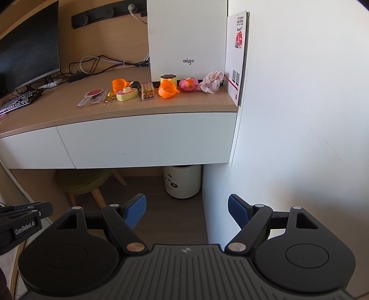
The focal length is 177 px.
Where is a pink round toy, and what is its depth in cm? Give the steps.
Pixel: (189, 84)
Opposite edges: (178, 84), (198, 84)
Span in the image = 198 - 178 = 20 px
Real span ≈ 4.9 cm
Distance = focal length × real span / span in the image = 177 × 4.9 / 20 = 43.4 cm
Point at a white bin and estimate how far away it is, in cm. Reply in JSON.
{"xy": [182, 181], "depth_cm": 100.2}
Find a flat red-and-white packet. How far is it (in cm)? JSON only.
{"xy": [92, 97], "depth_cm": 43.5}
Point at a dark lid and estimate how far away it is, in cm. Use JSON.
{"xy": [167, 76], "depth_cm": 41.7}
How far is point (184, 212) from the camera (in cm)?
109.4
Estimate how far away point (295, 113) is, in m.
0.168
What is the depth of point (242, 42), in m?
0.271
